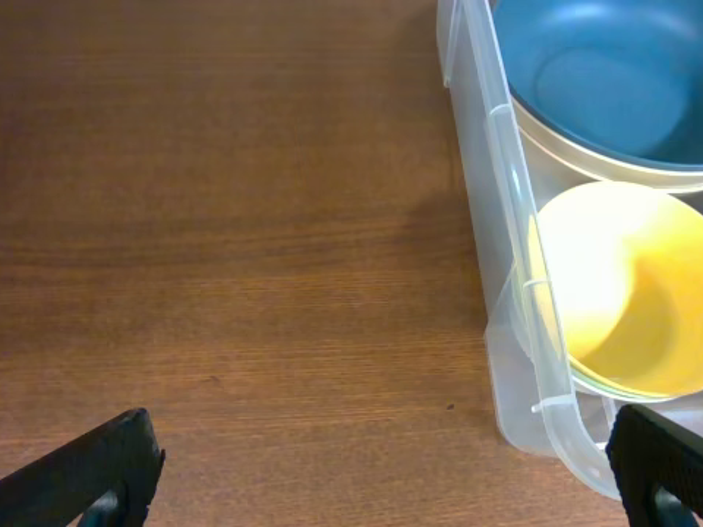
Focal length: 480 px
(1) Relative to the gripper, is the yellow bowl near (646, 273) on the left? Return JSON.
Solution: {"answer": false}
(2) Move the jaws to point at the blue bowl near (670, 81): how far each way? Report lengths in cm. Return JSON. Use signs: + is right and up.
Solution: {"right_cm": 21.5, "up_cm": 4.0}
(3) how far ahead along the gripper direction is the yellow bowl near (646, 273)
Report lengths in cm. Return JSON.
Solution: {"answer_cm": 19.7}
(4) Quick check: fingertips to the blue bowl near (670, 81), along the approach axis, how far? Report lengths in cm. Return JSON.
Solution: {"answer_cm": 31.7}
